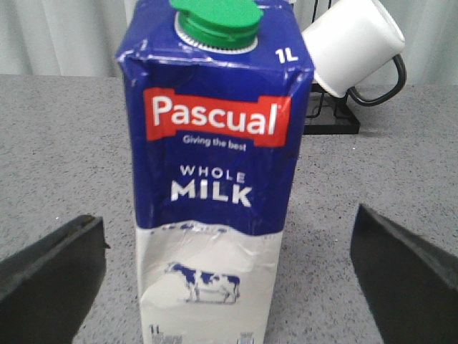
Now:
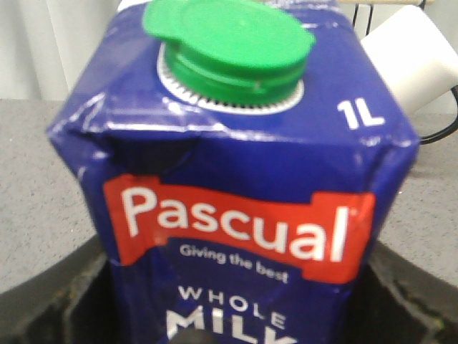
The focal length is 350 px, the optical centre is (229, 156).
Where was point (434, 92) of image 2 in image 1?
[379, 60]
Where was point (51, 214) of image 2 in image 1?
[52, 168]
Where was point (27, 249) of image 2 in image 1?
[34, 194]
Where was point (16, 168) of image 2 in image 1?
[14, 131]
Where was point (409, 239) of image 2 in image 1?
[357, 183]
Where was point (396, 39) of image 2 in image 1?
[347, 14]
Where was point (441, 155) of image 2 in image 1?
[393, 118]
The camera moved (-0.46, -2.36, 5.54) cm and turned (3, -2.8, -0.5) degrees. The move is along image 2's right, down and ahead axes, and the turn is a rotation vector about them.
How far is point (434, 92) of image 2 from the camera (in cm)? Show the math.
Same point in image 1: (379, 60)
Lens distortion: small
Corrected for the turn = (379, 60) rotated by (-3, 2.8, 0.5) degrees = (398, 79)
Parallax in x = 398 - 434 = -36 px
Pixels from centre = 398 - 229 = 169 px
Depth = (focal length × move right - pixels from centre × move ahead) / parallax = (350 × (-0.46) - 169 × 5.54) / (-36) = (-161 - 936.26) / (-36) = -1097.26 / (-36) = 30.5 cm
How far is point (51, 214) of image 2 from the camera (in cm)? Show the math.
Same point in image 1: (52, 168)
Lens distortion: small
Corrected for the turn = (52, 168) rotated by (-3, 2.8, 0.5) degrees = (72, 184)
Parallax in y = 184 - 214 = -30 px
Pixels from centre = 184 - 156 = 28 px
Depth = (focal length × move down - pixels from centre × move ahead) / parallax = (350 × (-2.36) - 28 × 5.54) / (-30) = (-826 - 155.12) / (-30) = -981.12 / (-30) = 32.7 cm
